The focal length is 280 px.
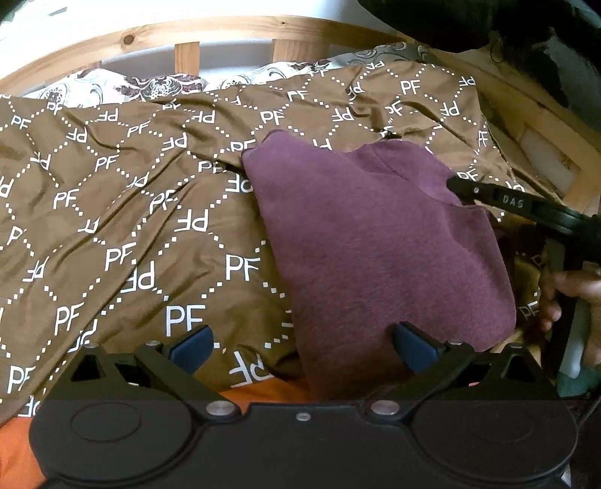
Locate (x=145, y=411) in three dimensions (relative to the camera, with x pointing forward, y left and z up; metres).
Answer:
(0.052, 0.038, -0.036)

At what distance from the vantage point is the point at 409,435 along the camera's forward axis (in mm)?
49

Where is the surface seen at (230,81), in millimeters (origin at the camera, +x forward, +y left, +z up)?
(411, 128, 315)

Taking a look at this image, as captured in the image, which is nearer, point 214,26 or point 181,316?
point 181,316

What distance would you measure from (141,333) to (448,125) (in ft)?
1.480

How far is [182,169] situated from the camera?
28.8 centimetres

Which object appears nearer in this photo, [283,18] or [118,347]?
[118,347]

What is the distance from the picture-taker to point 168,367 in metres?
0.076

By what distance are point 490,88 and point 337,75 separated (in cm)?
33.0

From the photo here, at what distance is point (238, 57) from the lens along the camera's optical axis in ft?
1.415

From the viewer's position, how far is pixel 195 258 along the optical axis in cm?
23.5

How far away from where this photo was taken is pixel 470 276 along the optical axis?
0.175 m

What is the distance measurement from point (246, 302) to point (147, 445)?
0.588ft

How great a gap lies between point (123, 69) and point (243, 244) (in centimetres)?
42.9

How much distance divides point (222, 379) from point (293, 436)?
0.461 feet

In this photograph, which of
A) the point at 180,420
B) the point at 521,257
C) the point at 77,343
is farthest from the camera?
the point at 521,257

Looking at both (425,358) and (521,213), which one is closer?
(425,358)

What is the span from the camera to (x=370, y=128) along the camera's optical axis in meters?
0.354

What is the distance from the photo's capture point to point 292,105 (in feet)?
1.154

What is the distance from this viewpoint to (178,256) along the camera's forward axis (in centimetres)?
23.3

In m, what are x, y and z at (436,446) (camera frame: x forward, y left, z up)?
(0.043, -0.027, -0.038)

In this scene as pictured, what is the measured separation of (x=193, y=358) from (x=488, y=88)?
0.643 meters

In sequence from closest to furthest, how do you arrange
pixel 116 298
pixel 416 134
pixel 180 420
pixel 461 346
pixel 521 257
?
1. pixel 180 420
2. pixel 461 346
3. pixel 116 298
4. pixel 521 257
5. pixel 416 134
